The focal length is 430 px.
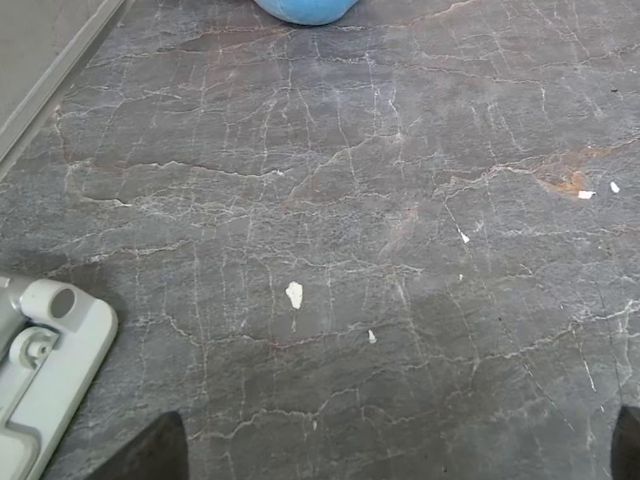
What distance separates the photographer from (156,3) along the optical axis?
0.966 feet

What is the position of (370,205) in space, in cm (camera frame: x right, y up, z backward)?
(2.4, 1.5, -18.8)

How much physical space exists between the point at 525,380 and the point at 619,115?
0.457ft

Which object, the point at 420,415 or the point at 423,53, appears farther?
the point at 423,53

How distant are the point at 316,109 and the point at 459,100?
0.075 metres

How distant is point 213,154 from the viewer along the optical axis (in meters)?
0.218

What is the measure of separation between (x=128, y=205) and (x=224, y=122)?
0.189ft

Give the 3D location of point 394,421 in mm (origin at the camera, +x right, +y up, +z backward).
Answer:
(26, -56, -146)

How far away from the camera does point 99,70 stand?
26.6 centimetres

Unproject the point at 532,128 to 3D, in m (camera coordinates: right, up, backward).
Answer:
(0.106, 0.052, -0.193)

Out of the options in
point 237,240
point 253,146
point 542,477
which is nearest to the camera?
point 542,477

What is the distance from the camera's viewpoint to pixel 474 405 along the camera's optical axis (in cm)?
14.3

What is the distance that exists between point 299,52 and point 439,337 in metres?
0.173

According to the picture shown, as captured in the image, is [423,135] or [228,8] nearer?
[423,135]

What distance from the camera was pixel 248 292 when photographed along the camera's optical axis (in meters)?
0.178

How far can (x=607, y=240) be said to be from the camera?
6.30 inches

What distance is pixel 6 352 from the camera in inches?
6.46

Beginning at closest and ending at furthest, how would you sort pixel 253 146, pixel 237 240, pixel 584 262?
pixel 584 262 → pixel 237 240 → pixel 253 146

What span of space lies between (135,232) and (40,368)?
0.189 feet

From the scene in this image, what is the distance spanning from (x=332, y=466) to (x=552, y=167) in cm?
14.8

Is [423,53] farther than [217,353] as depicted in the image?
Yes

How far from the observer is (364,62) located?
9.27 inches

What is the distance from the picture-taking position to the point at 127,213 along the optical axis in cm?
20.9
